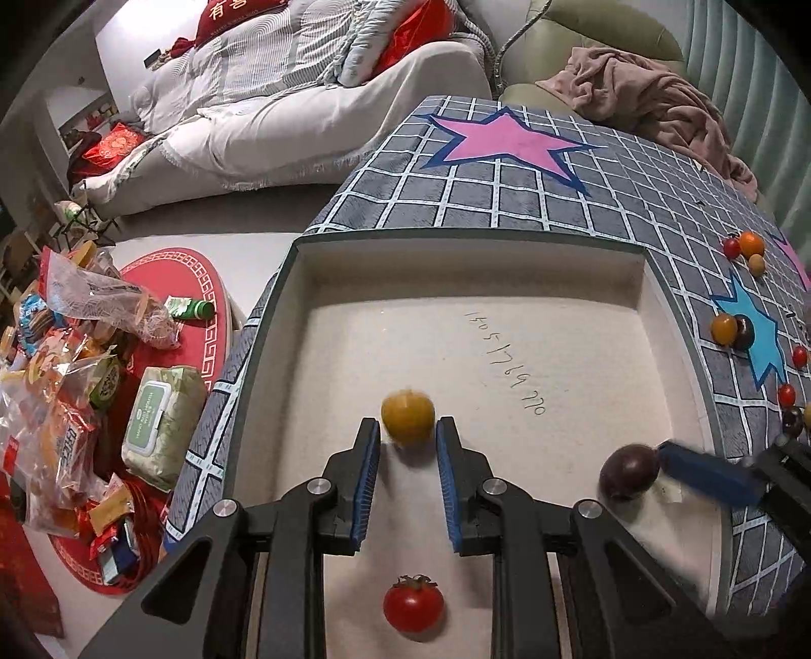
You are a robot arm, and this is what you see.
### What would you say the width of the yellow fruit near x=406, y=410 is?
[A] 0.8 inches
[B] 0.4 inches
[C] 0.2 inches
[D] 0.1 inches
[A]

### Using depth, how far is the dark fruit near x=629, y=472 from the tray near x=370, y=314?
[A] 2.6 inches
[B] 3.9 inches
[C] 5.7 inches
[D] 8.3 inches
[C]

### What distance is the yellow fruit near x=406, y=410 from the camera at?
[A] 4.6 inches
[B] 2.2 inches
[A]

